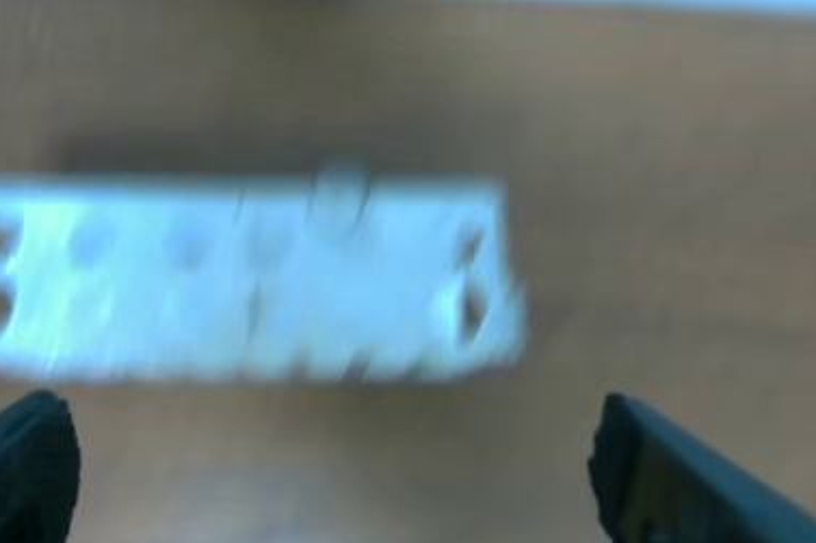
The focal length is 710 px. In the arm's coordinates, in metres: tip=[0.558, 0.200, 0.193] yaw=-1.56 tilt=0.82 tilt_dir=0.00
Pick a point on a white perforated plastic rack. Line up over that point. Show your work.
White perforated plastic rack: at (228, 277)
Going straight down, the gripper lands at: (326, 453)
Offset right in the picture: about -0.033 m
Offset up in the picture: about 0.052 m
Picture right, in the arm's axes = (cos(yaw), sin(yaw)) = (cos(-1.56), sin(-1.56)) = (0.011, -1.000)
Picture up, in the arm's axes = (-sin(yaw), cos(yaw)) = (1.000, 0.011)
Move = offset right * picture right + offset up * picture up = -0.033 * (0.011, -1.000) + 0.052 * (1.000, 0.011) = (0.052, 0.034) m
Target = tip + move = (0.558, 0.200) + (0.052, 0.034) = (0.610, 0.234) m
Distance to move = sqrt(0.052^2 + 0.034^2) = 0.062 m
Already lined up (within 0.02 m)? 0.062 >= 0.02, so no
